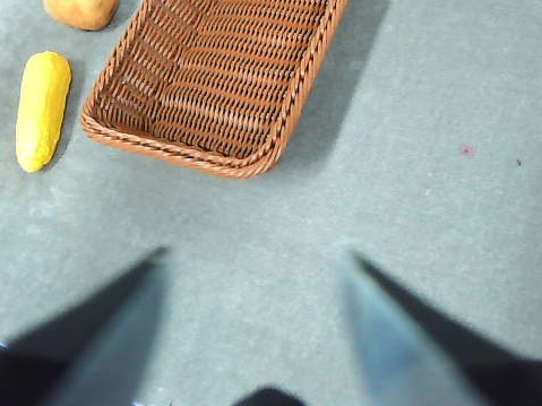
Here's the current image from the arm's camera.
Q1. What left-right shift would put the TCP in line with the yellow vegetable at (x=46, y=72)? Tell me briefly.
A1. Around 0.214 m left.

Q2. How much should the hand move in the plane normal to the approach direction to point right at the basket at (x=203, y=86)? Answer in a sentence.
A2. It's 0.056 m left and 0.038 m down.

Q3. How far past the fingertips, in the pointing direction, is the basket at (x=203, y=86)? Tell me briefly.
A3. About 0.358 m, forward only.

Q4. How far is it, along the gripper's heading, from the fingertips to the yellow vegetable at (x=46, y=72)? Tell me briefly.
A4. About 0.391 m.

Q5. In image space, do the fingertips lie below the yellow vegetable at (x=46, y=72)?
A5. Yes.

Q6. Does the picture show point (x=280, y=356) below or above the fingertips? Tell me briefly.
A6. Point (x=280, y=356) appears below the fingertips in the picture.

